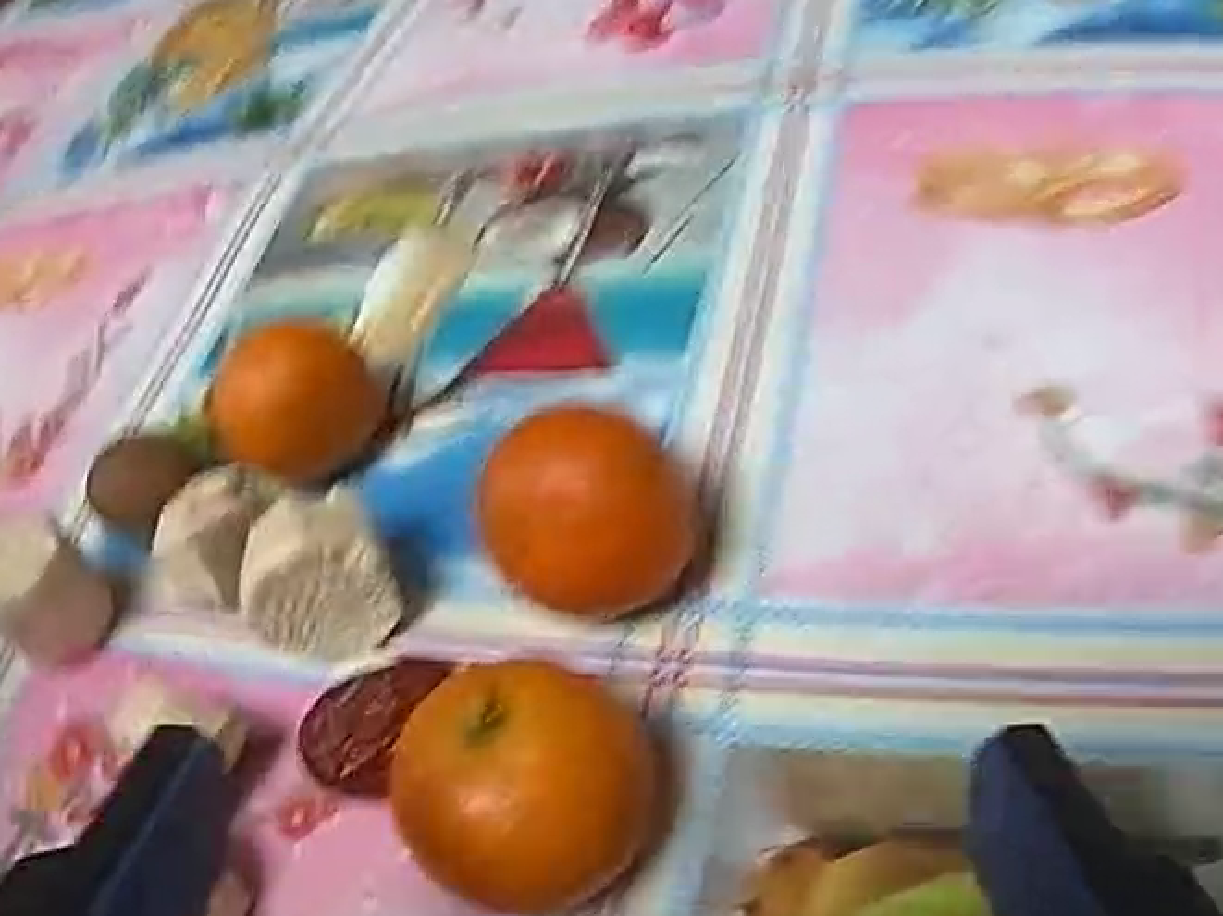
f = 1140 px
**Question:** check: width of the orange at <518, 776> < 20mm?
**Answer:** no

